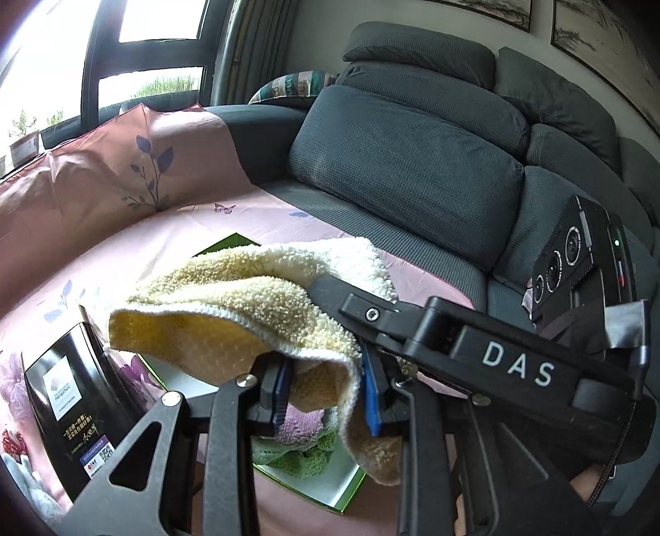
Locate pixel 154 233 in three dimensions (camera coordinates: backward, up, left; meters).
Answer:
(-0.395, 0.070, 0.337)

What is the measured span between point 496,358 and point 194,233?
47.9cm

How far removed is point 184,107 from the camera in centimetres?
98.2

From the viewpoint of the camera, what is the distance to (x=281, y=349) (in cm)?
8.8

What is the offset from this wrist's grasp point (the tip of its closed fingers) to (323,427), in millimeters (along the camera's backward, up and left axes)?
(-42, -90, 6)

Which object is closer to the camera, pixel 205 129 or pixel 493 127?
pixel 205 129

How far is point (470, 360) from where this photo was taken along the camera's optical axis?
0.166 ft

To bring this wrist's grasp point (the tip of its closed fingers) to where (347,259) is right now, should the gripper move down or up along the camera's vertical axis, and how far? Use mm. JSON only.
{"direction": "up", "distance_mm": 40}

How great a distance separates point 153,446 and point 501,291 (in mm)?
718

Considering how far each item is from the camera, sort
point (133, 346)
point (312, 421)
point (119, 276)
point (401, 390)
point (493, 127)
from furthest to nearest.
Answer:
1. point (493, 127)
2. point (119, 276)
3. point (312, 421)
4. point (133, 346)
5. point (401, 390)

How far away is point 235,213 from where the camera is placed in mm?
510

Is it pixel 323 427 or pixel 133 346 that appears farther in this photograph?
pixel 323 427

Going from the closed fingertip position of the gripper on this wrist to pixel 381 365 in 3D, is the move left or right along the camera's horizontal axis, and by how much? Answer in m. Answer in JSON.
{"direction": "right", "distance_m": 0.019}

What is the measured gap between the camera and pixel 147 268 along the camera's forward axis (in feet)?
1.056

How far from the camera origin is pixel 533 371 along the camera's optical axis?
1.62 inches

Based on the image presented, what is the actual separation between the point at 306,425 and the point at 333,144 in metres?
0.680

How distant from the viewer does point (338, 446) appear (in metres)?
0.194

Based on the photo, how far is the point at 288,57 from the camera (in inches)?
38.65

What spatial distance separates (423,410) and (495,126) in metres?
0.836

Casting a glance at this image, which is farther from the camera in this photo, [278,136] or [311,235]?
[278,136]

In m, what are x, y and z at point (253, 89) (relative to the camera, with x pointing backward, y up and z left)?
(-0.944, 0.865, 0.371)

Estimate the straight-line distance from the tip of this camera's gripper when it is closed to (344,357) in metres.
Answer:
0.042

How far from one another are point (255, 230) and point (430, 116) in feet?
1.947

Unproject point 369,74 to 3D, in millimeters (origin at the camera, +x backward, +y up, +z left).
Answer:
(-681, 679, -136)

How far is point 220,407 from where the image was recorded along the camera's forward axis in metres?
0.063

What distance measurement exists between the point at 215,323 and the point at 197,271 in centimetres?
2.4

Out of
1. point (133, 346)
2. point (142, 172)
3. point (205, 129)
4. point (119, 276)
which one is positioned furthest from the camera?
point (205, 129)
